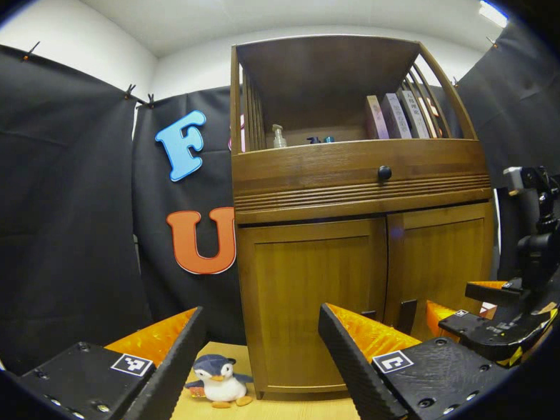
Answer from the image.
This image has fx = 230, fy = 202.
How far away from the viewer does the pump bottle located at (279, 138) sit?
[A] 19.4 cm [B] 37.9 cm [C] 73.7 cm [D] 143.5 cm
[C] 73.7 cm

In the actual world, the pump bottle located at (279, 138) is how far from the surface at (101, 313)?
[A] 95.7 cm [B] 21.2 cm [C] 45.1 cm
[A] 95.7 cm

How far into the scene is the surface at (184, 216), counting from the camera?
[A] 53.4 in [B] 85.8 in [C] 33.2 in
[C] 33.2 in

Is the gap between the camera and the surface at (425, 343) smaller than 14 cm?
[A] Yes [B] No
[A] Yes

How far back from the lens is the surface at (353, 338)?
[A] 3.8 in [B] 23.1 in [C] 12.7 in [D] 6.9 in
[A] 3.8 in

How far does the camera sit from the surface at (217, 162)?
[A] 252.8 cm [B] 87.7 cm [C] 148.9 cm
[B] 87.7 cm

